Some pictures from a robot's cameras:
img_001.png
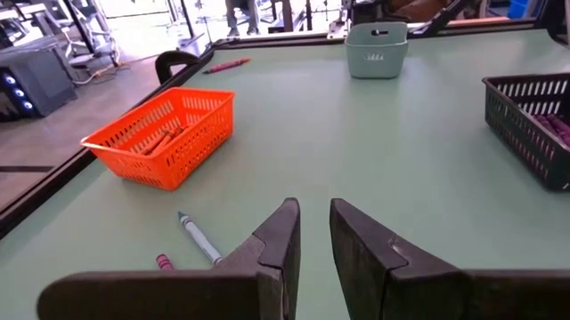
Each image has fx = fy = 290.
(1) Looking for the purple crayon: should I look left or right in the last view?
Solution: left
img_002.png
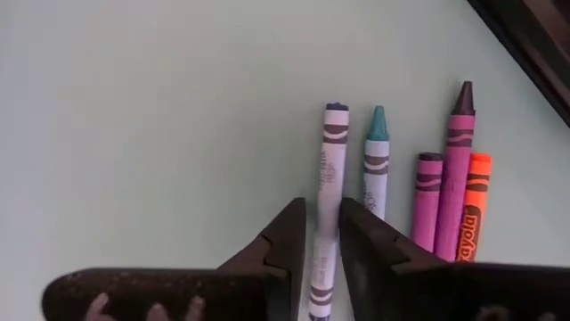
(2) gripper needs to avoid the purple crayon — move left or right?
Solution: left
